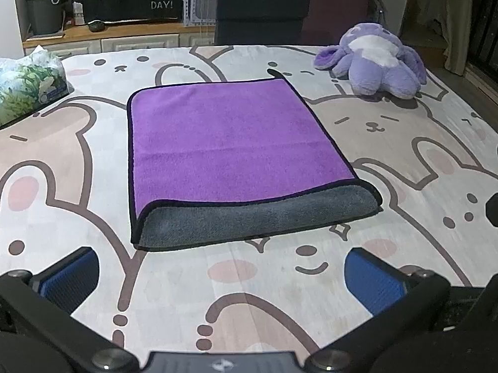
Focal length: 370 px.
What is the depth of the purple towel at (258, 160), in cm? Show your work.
Actual span ≈ 30.3 cm
Endpoints: (128, 171), (343, 154)
Span in the image = √((343 − 128)² + (171 − 154)²) = 216 px
Distance from the camera = focal length × actual span / span in the image = 370 × 30.3 / 216 = 51.9 cm
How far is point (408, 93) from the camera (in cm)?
61.8
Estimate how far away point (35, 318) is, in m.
0.07
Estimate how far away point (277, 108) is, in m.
0.60
